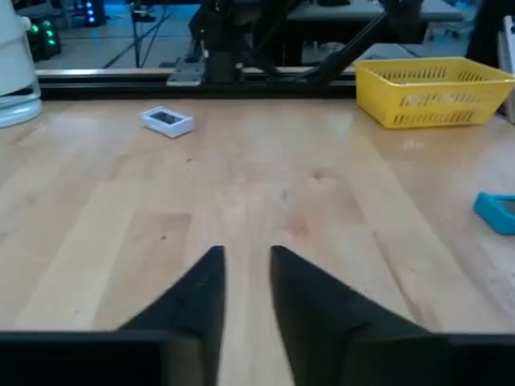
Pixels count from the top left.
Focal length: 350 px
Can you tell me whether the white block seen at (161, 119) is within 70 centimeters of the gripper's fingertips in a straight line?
yep
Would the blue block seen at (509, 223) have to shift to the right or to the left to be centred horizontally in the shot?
left
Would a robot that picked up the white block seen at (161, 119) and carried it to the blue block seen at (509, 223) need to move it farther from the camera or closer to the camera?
closer
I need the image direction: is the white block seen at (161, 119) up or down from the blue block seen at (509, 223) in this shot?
up
